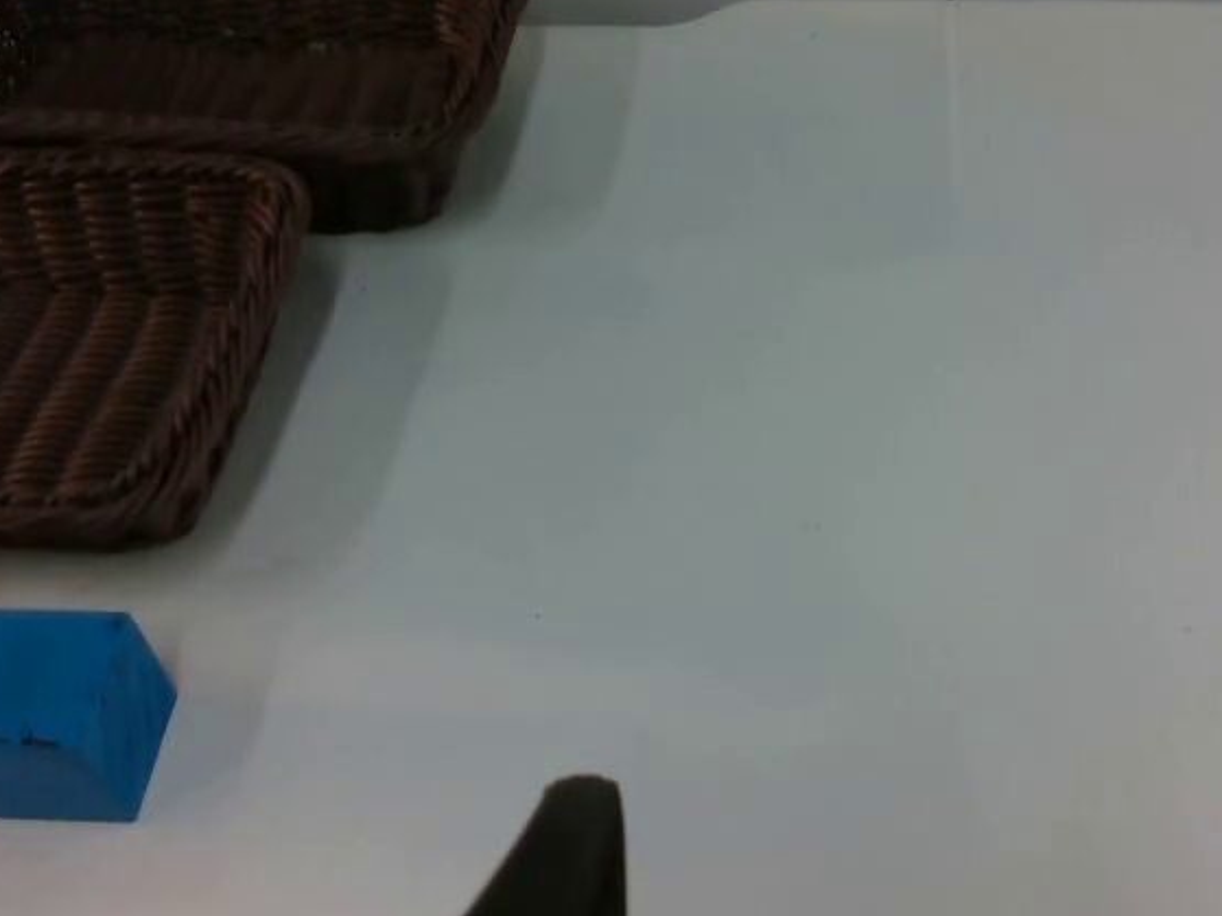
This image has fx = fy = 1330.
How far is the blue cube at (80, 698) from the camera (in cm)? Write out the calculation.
Real size: about 6.6 cm
Opposite edges: (80, 613), (80, 820)
Apparent size = 820 - 613 = 207 px
Depth = focal length * real size / apparent size = 1330 * 6.6 / 207 = 42.4 cm
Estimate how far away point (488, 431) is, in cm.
53.6
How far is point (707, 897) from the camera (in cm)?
40.6
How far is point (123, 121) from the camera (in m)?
0.560
